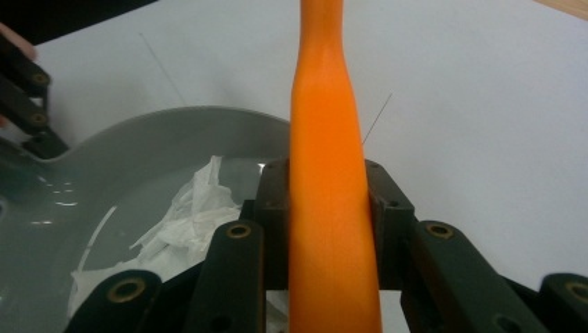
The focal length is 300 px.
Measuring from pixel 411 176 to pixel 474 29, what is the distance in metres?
0.158

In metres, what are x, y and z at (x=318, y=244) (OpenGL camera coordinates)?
(0.006, -0.020, -0.078)

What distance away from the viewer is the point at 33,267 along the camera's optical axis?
16.3cm

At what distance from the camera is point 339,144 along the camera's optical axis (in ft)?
0.308

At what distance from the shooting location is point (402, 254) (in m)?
0.078

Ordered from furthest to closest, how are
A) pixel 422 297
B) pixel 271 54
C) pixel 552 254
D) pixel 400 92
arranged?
pixel 271 54 → pixel 400 92 → pixel 552 254 → pixel 422 297

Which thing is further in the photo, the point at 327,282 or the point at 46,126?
the point at 46,126

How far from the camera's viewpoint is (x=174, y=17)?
0.972ft

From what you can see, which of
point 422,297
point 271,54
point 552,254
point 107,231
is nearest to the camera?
point 422,297

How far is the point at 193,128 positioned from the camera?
0.186m

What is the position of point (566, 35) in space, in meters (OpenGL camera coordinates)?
(0.211, 0.101, -0.232)

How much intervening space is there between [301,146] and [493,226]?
125 mm

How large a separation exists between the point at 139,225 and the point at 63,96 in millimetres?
153

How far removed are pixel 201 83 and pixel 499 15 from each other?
0.255 meters

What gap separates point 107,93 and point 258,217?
231 millimetres

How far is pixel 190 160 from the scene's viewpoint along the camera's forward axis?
192 mm

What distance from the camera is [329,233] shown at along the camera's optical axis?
7.9cm

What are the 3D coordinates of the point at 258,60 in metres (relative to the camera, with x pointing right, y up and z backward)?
(-0.029, 0.088, -0.250)

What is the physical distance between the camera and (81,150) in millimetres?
169

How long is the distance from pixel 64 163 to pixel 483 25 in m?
0.318

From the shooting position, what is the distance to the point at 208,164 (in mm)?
191

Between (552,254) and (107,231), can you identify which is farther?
(107,231)

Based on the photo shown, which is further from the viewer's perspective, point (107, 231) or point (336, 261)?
point (107, 231)
